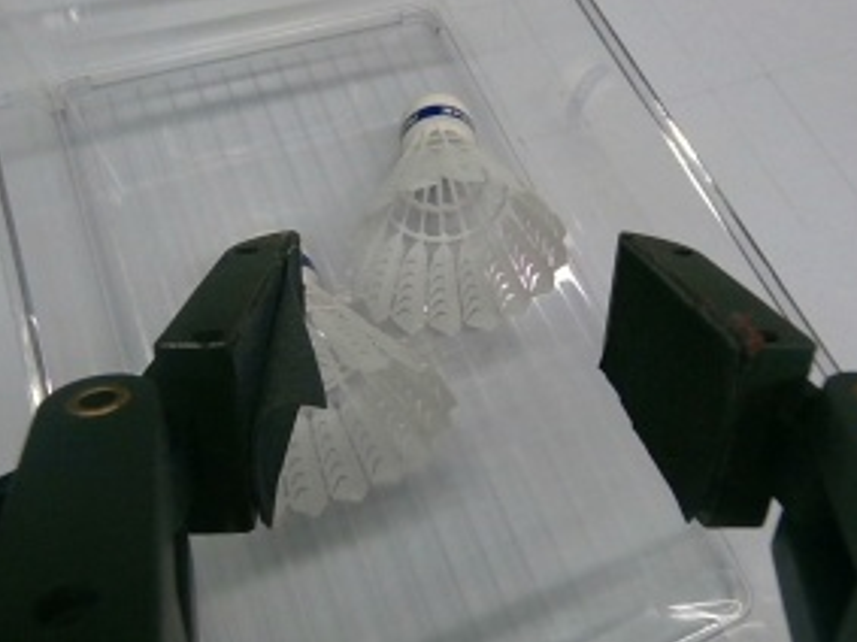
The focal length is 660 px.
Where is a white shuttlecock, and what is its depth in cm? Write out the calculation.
Position in the image: (461, 237)
Endpoints: (360, 299), (511, 172)
Apparent size = √((511 − 360)² + (299 − 172)²) = 197 px
Real size ≈ 6.3 cm
Depth = focal length × real size ÷ apparent size = 660 × 6.3 ÷ 197 = 21.1 cm
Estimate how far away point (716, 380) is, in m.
0.08
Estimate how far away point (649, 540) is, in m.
0.20
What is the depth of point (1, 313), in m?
0.20
